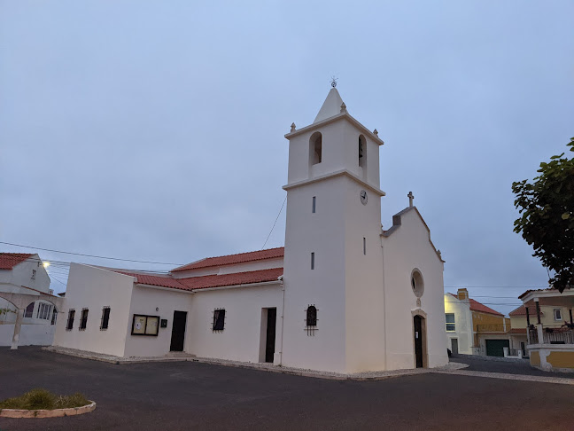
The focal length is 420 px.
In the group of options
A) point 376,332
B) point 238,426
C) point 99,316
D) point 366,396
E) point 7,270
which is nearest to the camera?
point 238,426

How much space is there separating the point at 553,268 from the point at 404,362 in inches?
427

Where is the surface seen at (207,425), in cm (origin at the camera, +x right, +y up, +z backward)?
(-132, -349, -706)

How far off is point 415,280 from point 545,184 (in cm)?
1357

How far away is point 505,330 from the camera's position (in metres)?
40.8

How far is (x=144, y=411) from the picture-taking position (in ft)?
26.6

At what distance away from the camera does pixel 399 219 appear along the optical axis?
1998 centimetres

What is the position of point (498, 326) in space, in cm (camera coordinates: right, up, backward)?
(2083, -1096, -4181)

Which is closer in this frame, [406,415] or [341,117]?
[406,415]

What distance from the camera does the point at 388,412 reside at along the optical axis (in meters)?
8.45

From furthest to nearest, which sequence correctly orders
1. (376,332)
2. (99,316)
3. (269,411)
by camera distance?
(99,316) → (376,332) → (269,411)

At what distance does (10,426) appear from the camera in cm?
636

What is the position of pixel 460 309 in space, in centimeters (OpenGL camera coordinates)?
(1719, -936, -4209)

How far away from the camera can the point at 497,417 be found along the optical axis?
320 inches

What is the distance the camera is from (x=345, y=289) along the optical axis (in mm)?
15844

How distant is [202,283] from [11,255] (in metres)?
20.6

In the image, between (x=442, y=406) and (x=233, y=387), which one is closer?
(x=442, y=406)

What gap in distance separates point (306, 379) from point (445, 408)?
5764mm

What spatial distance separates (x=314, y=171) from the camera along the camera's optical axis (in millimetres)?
18688

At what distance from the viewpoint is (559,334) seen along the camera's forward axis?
2097 centimetres

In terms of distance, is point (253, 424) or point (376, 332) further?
point (376, 332)

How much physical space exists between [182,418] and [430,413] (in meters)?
4.79

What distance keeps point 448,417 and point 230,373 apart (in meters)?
8.65
